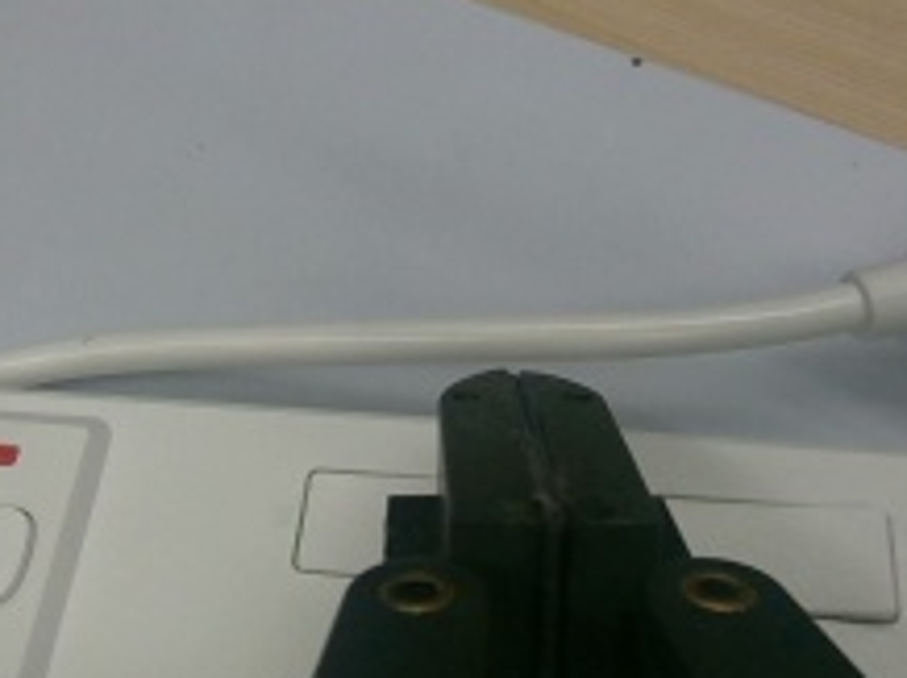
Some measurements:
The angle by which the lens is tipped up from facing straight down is 30°.
